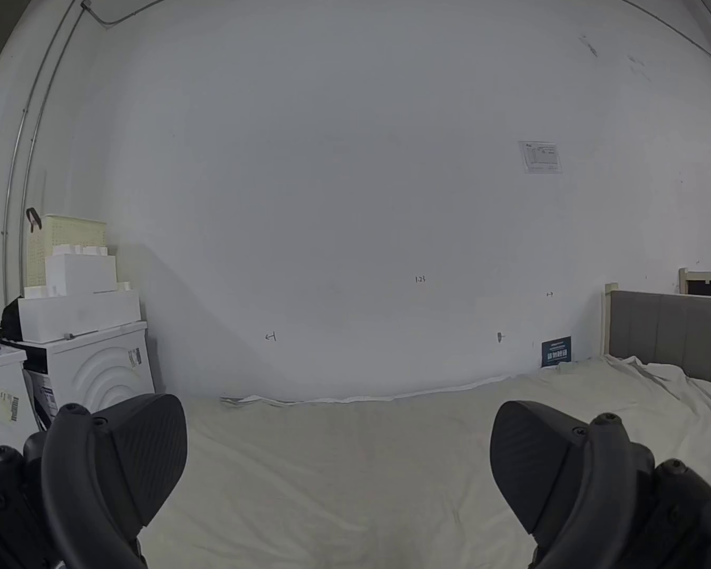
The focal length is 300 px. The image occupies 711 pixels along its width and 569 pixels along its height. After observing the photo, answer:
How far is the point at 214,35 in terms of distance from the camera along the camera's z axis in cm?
117.5

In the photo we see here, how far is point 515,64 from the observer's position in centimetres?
112.9

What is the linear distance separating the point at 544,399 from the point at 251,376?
1168 mm

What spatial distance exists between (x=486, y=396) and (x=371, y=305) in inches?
22.66

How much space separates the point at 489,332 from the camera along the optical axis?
3.904ft

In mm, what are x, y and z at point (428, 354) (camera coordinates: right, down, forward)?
(304, 291, 1200)

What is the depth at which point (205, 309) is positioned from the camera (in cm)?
123.8

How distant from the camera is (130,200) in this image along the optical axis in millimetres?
1241

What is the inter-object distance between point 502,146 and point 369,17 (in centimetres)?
97.4

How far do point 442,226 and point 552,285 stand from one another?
588mm

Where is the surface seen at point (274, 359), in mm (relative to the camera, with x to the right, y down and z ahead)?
(-342, 323, 1227)

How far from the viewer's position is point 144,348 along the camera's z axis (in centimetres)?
110.8

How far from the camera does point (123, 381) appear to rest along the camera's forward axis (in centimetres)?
93.0

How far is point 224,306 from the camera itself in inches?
48.56

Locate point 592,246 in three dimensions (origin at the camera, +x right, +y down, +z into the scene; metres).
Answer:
(1.155, -0.164, 1.154)

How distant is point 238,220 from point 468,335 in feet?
3.629

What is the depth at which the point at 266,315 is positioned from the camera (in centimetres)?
122.5

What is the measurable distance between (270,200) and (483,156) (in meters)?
0.959
